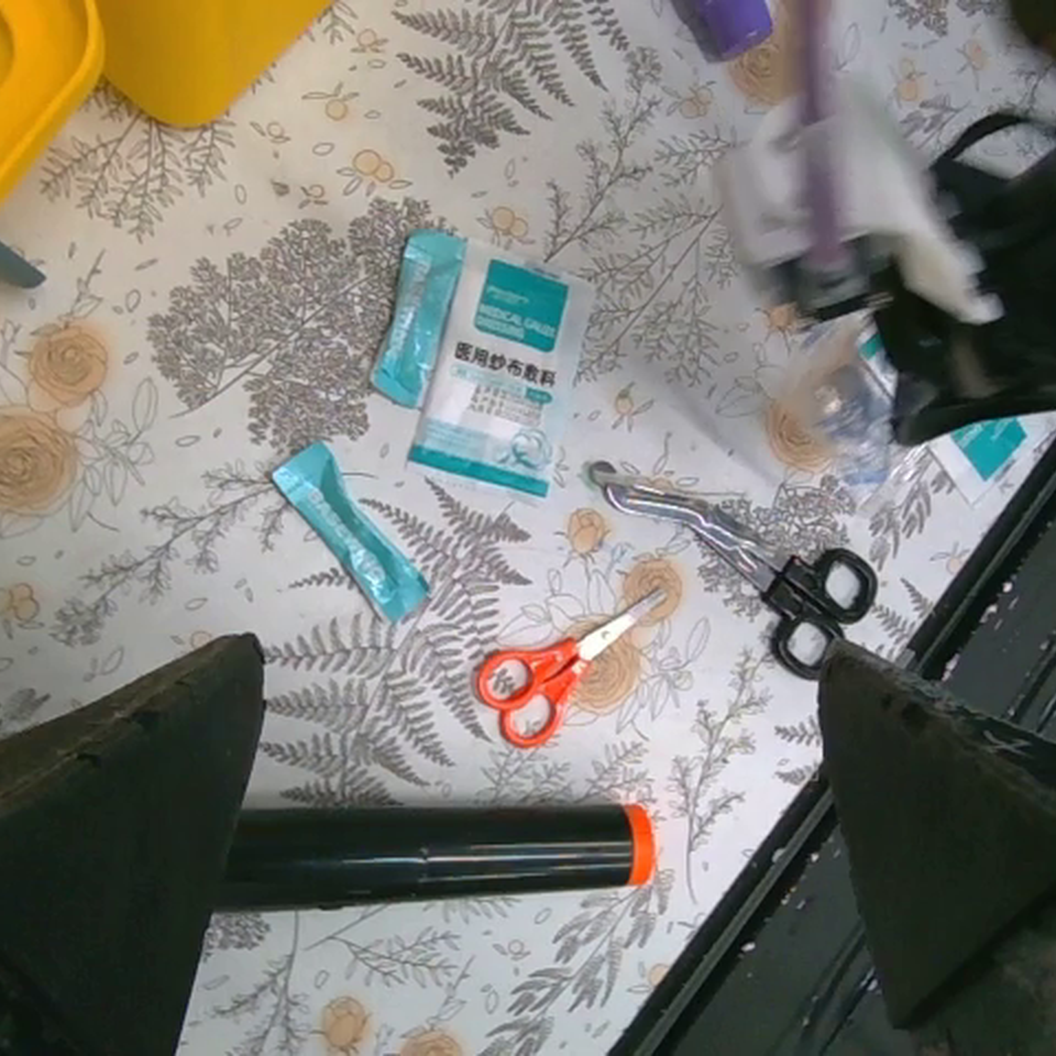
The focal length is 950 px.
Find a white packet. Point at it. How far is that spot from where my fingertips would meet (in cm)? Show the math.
Where the fingertips would meet: pixel (531, 657), depth ≈ 14.9 cm
White packet: pixel (491, 423), depth ≈ 39.4 cm
Forward = object depth - fingertip depth = 39.4 - 14.9 = 24.5 cm
Right of the fingertips ≈ -2.0 cm
Down from the fingertips ≈ -6.6 cm
Total distance = sqrt(forward^2 + right^2 + down^2) = sqrt(24.5^2 + (-2.0)^2 + (-6.6)^2) = 25.5 cm
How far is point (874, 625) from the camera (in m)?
0.444
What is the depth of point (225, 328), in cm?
36.9
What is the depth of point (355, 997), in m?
0.373
